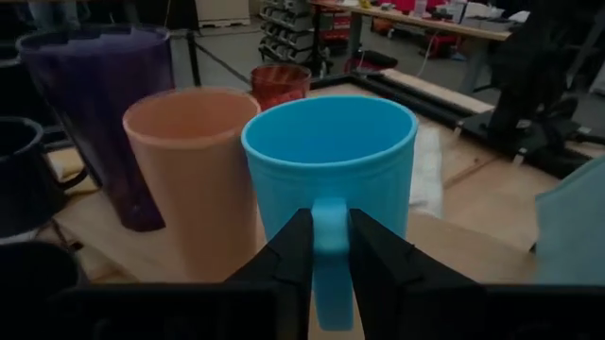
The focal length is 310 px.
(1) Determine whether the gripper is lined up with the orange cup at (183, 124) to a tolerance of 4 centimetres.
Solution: no
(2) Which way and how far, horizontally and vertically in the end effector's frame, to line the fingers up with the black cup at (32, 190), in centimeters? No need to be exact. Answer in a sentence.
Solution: In gripper coordinates, pointing the fingers straight at the black cup at (32, 190) calls for a shift of 28 centimetres left and 6 centimetres down.
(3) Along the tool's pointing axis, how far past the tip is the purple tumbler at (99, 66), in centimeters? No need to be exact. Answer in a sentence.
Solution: Moving straight along its axis, the tool tip reaches the level of the purple tumbler after 10 centimetres.
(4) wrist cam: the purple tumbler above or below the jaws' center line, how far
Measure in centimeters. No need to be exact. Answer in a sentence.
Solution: Looking through the wrist camera, the vertical separation between the gripper's forward line and the purple tumbler is 5 centimetres up.
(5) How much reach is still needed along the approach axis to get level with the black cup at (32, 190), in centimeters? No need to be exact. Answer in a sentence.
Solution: Along the gripper's pointing direction, the black cup at (32, 190) lies ahead of the fingertips by 18 centimetres.
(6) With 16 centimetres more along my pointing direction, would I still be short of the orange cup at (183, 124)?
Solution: no
